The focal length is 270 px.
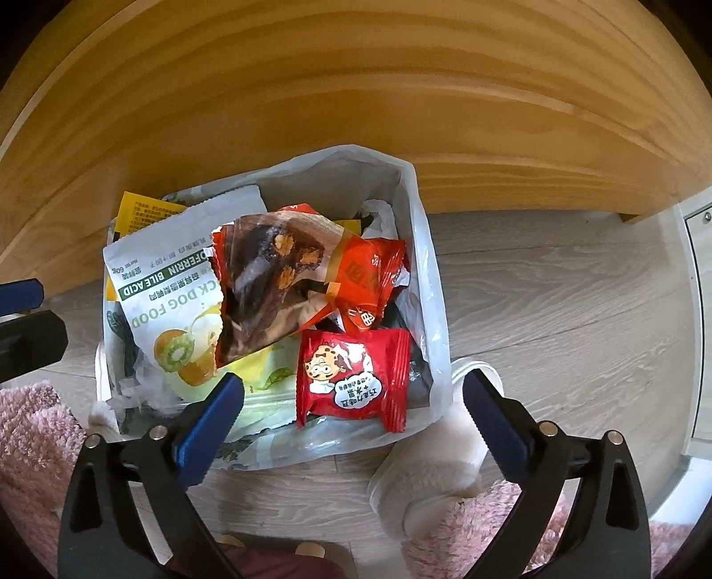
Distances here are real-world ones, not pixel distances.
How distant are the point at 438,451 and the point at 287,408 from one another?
170 mm

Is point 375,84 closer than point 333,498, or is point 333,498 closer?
point 375,84

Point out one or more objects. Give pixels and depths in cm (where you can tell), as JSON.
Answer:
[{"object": "orange-and-brown snack wrapper", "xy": [285, 276]}, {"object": "small red cookie packet", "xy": [354, 377], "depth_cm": 16.1}]

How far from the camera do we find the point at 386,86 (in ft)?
0.36

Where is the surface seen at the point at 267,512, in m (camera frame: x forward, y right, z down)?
(0.309, -0.134, 0.335)

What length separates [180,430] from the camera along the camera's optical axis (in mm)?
66

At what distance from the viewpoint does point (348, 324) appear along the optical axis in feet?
0.55

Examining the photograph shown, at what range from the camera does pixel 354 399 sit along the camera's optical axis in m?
0.16

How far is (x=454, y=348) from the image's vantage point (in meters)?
0.34

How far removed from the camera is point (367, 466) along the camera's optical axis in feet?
1.05

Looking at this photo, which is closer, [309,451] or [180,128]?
[180,128]

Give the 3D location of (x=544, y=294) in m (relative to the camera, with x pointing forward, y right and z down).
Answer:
(0.353, 0.297, -0.001)

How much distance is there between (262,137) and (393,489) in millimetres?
329

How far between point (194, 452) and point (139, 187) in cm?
18.4

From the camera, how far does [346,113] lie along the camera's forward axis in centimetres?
13.1

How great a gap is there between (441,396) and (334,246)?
0.11 meters

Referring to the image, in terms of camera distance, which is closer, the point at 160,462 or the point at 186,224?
the point at 160,462

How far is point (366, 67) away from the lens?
0.10m
